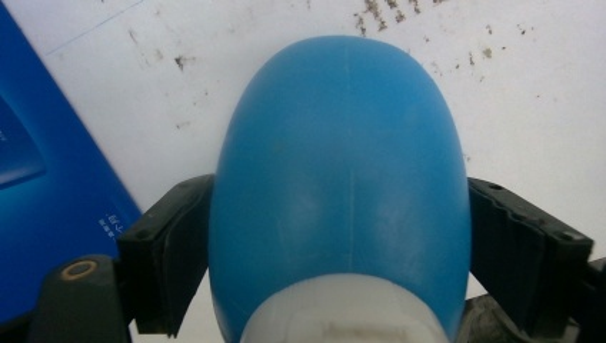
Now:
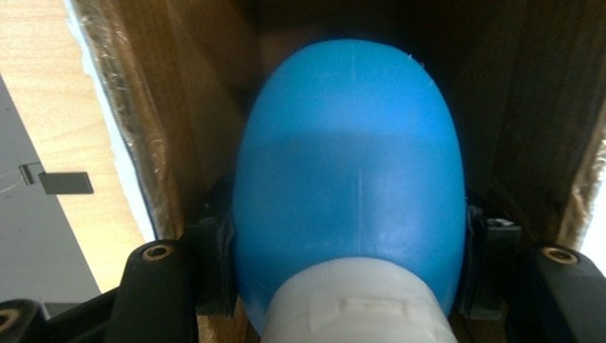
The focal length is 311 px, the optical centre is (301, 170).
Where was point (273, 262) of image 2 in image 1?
moved
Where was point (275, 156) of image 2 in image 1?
moved
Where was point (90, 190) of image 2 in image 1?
out of view
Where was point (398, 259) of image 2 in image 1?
moved
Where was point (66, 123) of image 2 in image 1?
out of view
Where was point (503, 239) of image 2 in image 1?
on the gripper
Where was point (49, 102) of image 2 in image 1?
out of view
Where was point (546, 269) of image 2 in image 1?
on the gripper
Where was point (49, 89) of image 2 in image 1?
out of view
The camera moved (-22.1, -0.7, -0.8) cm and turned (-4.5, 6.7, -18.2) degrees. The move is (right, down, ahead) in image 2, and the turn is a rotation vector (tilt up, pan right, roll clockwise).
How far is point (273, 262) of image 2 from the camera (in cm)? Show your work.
Match in image 1: it moved, so can't triangulate
Depth by eye: about 7.2 cm
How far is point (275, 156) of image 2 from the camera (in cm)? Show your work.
Match in image 1: it moved, so can't triangulate
Depth by eye: about 7.4 cm
